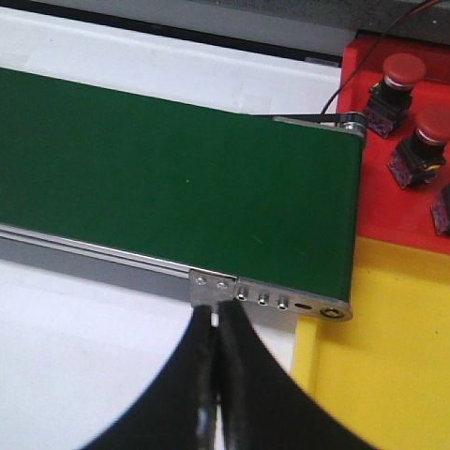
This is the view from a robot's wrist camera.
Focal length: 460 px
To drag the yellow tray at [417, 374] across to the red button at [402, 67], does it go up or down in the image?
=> up
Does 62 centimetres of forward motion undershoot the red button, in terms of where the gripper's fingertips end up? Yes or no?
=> no
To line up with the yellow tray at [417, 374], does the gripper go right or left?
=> right
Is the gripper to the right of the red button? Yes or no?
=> no
